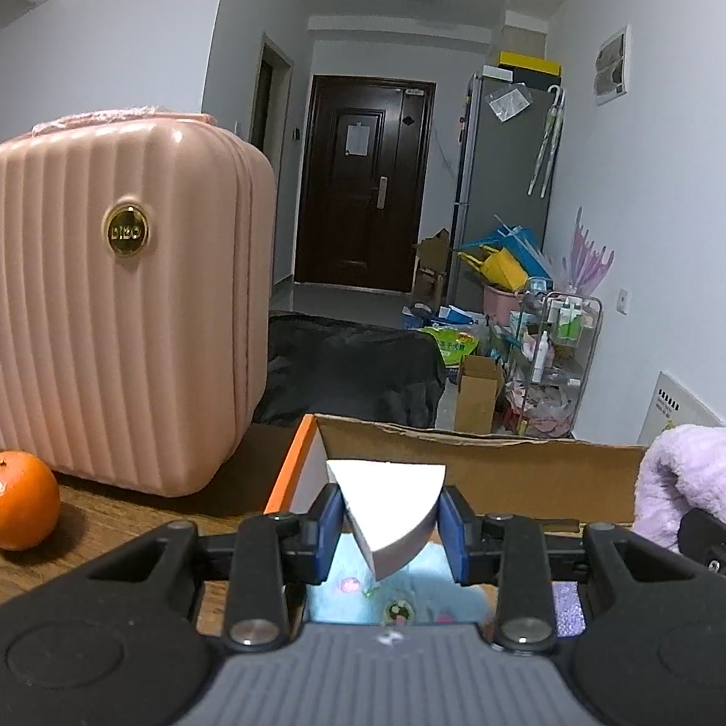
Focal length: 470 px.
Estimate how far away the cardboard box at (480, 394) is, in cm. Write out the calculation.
Physical size ≈ 17.0 cm
Edges: (458, 393), (497, 396)
Size in the image = √((497 − 458)² + (396 − 393)²) = 39 px
Distance = focal length × physical size / size in the image = 470 × 17.0 / 39 = 204.9 cm
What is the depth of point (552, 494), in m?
0.296
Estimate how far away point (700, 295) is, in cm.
107.2
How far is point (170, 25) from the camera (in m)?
1.798
